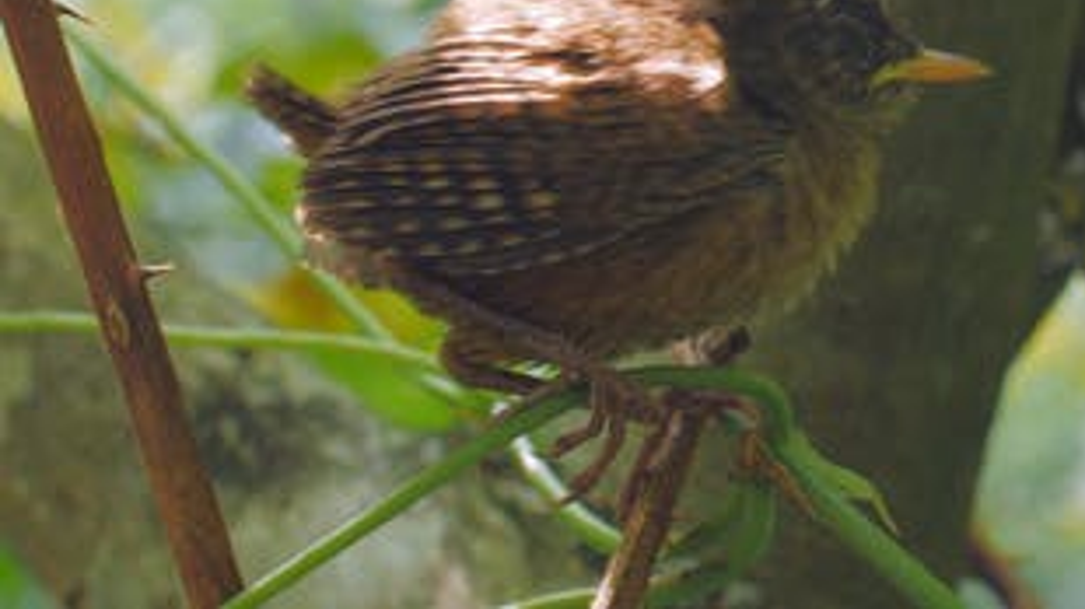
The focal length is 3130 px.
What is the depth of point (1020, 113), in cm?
43.0
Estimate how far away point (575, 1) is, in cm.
36.1
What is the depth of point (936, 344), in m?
0.42
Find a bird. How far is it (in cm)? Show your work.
Pixel: (610, 155)
Edge pixels: (302, 225), (981, 64)
Size in the image = sqrt((981 - 302)^2 + (225 - 64)^2) = 698 px
Physical size: about 7.8 cm
Distance from the camera = focal length * physical size / size in the image = 3130 * 7.8 / 698 = 35.0 cm
